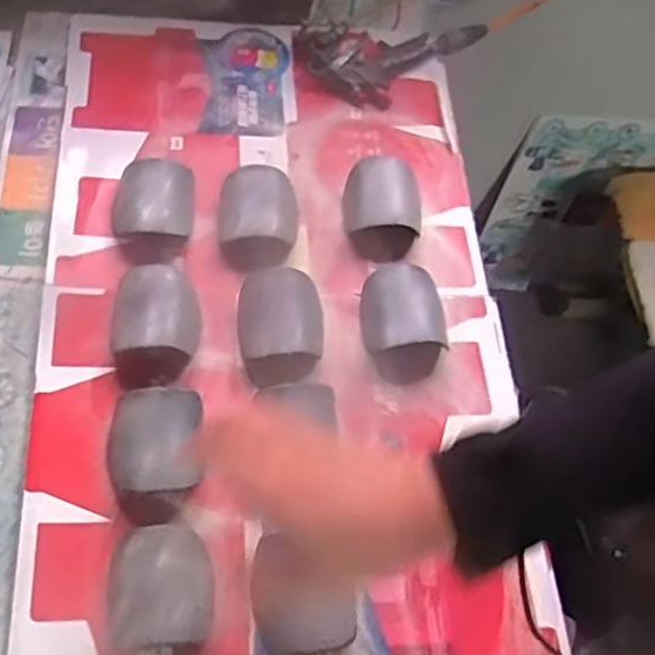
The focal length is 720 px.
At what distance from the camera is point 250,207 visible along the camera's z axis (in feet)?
2.51

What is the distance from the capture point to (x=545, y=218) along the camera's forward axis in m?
1.70

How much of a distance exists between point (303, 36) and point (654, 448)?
0.68 meters

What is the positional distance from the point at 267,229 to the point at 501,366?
278mm

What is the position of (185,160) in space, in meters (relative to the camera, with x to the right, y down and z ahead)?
(-0.170, -0.195, 0.819)

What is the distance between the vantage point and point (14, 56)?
0.86m

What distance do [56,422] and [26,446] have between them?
0.115 feet

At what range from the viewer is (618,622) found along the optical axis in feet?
2.20

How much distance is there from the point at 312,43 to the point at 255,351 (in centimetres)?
44.6

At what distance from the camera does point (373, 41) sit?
0.95 metres

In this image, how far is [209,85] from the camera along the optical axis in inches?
34.61

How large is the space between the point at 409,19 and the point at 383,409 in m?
0.72

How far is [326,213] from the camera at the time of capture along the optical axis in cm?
80.8

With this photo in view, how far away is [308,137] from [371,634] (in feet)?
1.78

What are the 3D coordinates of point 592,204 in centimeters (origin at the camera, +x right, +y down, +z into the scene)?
(57.4, -27.9, 170.2)

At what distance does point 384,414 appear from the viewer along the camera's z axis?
0.72 m

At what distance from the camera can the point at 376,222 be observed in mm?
780

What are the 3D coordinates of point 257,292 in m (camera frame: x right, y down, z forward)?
(-0.074, -0.035, 0.706)
